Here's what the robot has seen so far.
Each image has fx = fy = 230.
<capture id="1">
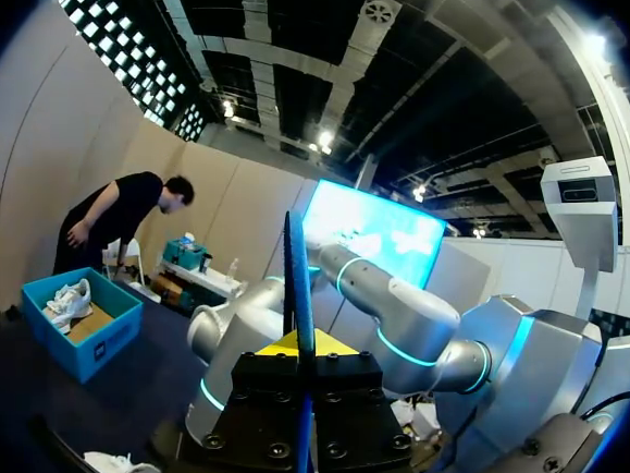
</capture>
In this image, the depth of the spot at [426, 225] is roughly 1.5 m.
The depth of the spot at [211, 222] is 2.3 m.
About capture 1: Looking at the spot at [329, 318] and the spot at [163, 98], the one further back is the spot at [163, 98].
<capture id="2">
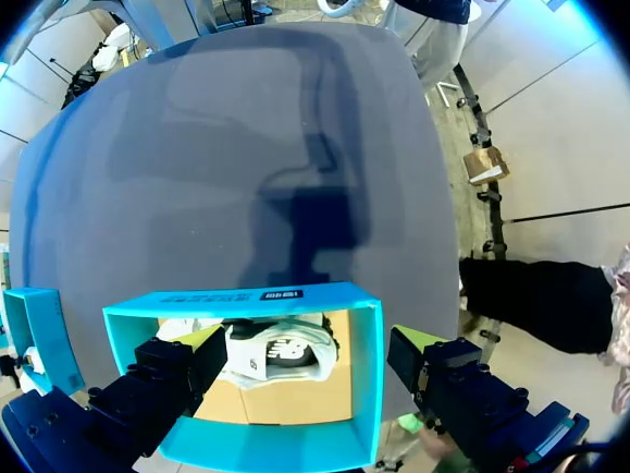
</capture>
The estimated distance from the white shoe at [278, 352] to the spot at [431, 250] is 0.3 m.
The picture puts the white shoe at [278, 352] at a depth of 0.3 m.
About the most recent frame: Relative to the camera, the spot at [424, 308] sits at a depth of 0.4 m.
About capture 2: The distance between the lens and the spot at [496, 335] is 1.2 m.
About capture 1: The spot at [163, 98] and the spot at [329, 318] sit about 6.3 m from each other.
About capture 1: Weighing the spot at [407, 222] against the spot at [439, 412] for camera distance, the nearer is the spot at [439, 412].
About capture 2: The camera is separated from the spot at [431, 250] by 0.4 m.
